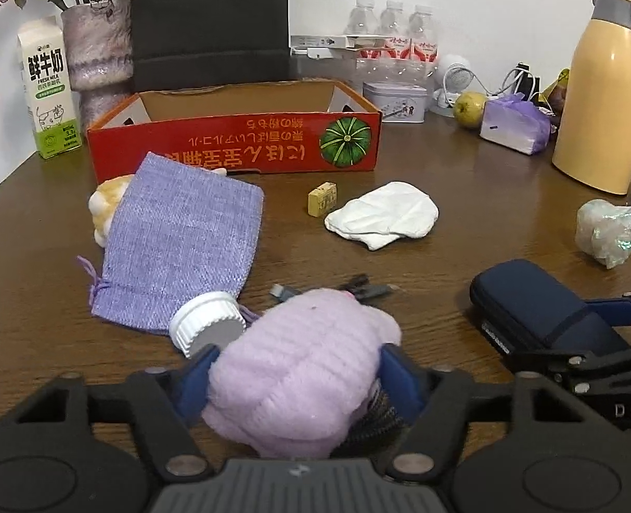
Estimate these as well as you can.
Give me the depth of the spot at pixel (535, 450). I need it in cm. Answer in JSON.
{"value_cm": 5.8}
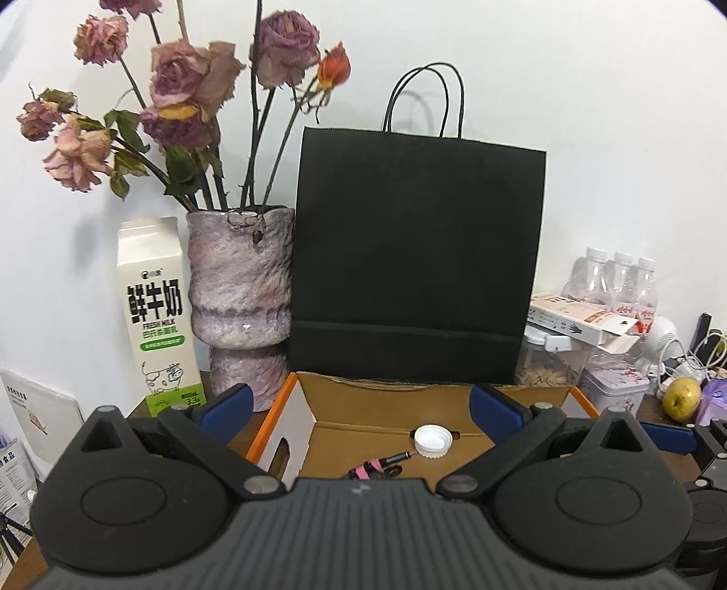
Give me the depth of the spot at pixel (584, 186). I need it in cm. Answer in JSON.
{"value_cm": 39.9}
